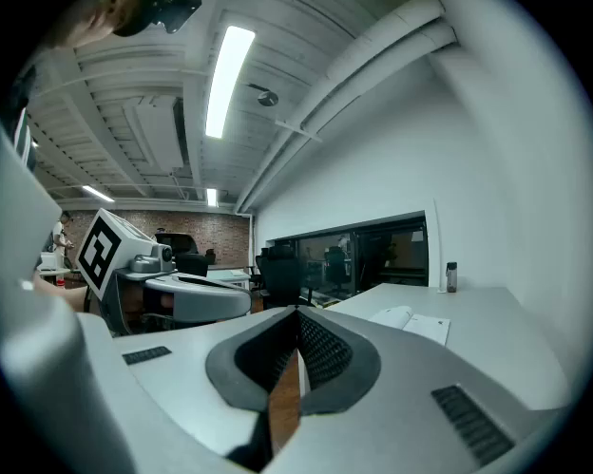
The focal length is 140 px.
From the viewpoint of this photo, pixel (287, 214) is 2.76 meters away.
The camera sees pixel (389, 177) at a depth of 1.16 meters.
Measured from the camera, pixel (272, 123) is 1.75 meters away.
